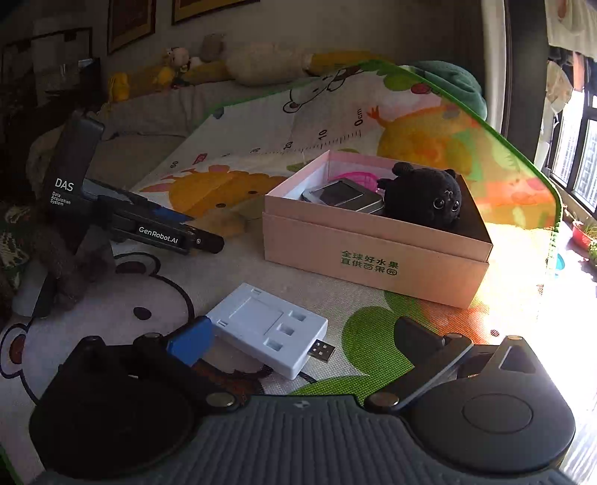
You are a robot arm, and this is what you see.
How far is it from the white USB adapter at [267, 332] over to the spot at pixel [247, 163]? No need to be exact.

About 0.47 meters, straight-line.

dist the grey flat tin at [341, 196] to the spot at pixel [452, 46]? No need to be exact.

It's about 1.29 meters.

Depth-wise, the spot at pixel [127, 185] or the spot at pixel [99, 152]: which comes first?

The spot at pixel [127, 185] is in front.

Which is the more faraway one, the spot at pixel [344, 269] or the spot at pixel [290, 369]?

The spot at pixel [344, 269] is more distant.

